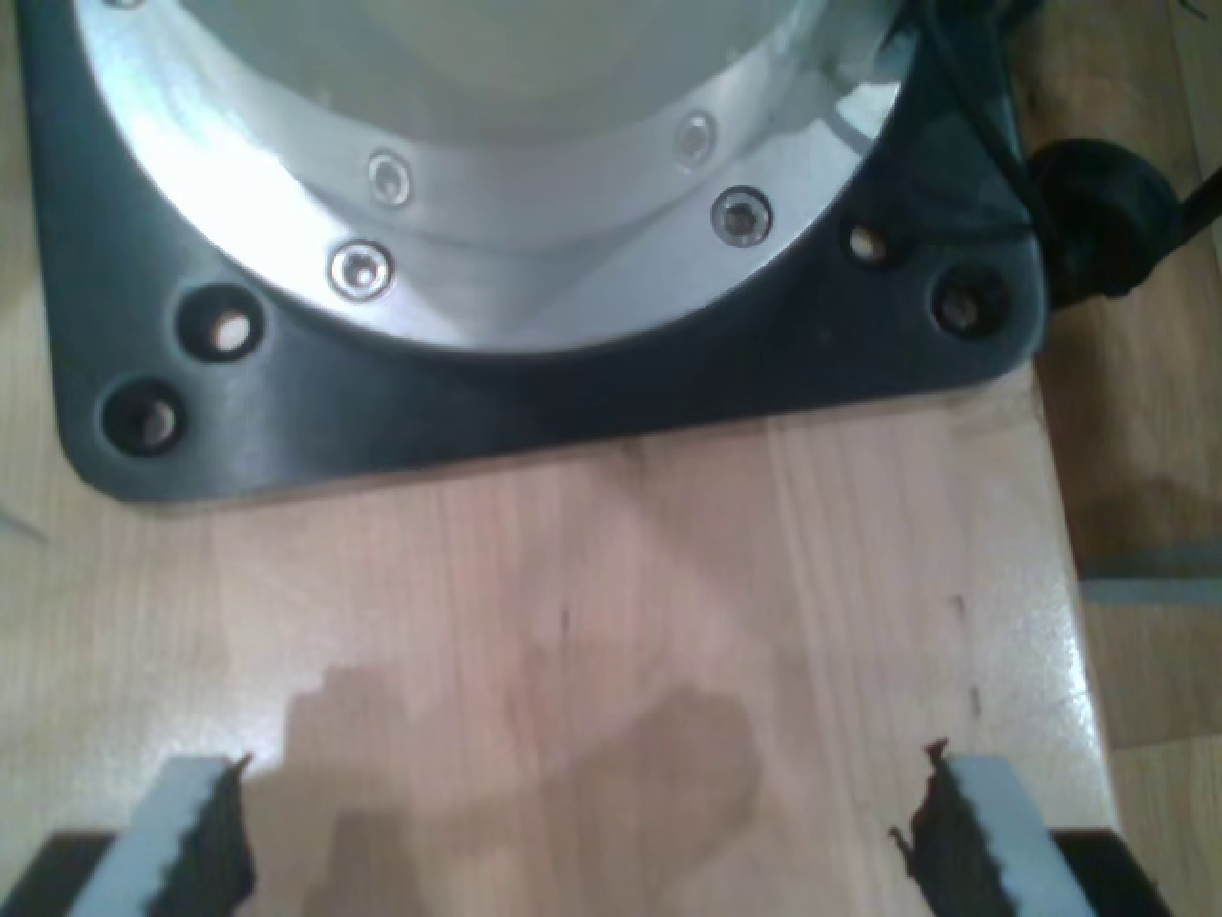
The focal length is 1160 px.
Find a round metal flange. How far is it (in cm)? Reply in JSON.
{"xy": [478, 209], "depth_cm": 11.6}
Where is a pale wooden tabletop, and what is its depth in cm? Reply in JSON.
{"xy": [573, 612], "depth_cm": 17.6}
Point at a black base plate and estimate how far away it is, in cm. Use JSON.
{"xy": [552, 411], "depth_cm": 16.1}
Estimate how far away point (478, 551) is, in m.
0.176
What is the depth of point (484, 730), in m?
0.173
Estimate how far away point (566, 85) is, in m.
0.091
